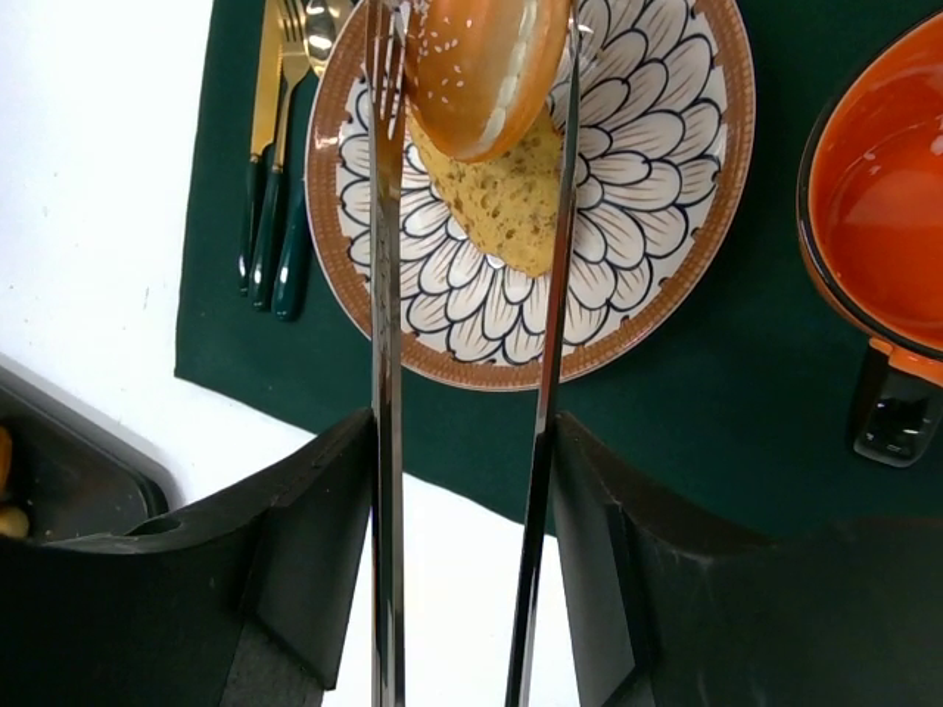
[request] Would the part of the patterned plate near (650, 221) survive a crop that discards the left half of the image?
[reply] Yes.
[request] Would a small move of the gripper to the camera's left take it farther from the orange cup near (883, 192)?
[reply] Yes.
